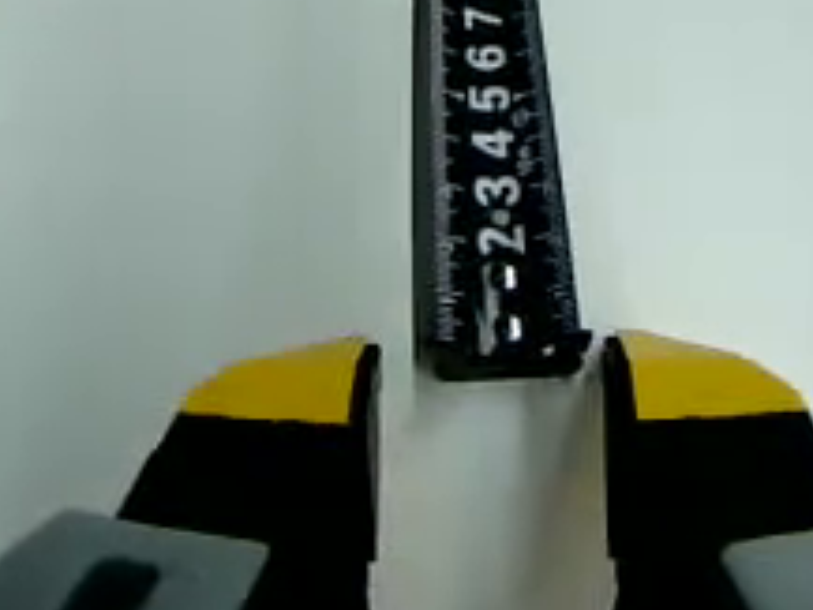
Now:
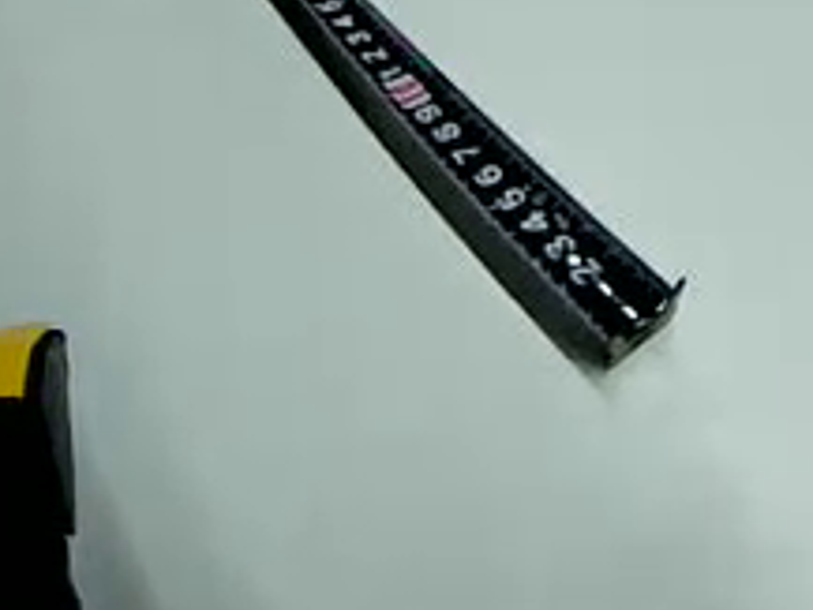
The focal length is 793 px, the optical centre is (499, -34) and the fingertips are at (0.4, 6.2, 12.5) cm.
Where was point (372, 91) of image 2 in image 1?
out of view
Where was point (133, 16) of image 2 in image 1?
out of view
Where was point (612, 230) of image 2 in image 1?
[568, 212]
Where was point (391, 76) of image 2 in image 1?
out of view
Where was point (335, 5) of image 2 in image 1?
out of view
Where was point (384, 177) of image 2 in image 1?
[389, 4]
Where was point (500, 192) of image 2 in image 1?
[484, 84]
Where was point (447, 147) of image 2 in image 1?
[466, 1]
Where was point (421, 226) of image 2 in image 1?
[384, 78]
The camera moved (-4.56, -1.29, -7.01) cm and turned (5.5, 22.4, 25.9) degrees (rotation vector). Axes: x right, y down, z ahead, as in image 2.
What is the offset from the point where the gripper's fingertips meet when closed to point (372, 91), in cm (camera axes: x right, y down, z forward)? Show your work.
Match in image 1: out of view, so can't triangulate
Estimated depth: about 23.8 cm
Right of the camera = (x - centre x) * depth / focal length = (372 - 499) * 23.8 / 793 = -3.8 cm
Down from the camera = (y - centre y) * depth / focal length = (91 - (-34)) * 23.8 / 793 = 3.8 cm
From the fingertips = (right, down, depth) - fingertips = (-3.8, 3.8, 23.8) - (0.4, 6.2, 12.5) = (-4.2, -2.4, 11.3) cm
Between the fingers? no
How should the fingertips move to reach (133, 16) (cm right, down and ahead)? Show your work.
Match in image 1: out of view, so can't triangulate
Estimated depth: about 28.1 cm
Right of the camera: about -14.1 cm
Down from the camera: about 1.9 cm
From the fingertips = (right, down, depth) - fingertips = (-14.1, 1.9, 28.1) - (0.4, 6.2, 12.5) = (-14.5, -4.3, 15.6) cm
Between the fingers? no
